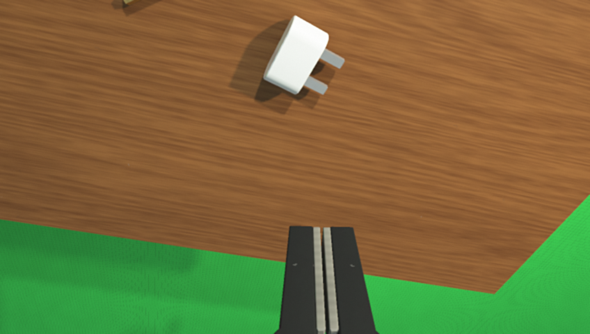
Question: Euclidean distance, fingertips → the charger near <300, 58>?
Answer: 14.4 centimetres

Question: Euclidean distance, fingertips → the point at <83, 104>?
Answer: 23.9 centimetres

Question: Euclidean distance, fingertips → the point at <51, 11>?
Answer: 23.7 centimetres

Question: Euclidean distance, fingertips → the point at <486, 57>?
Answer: 20.6 centimetres

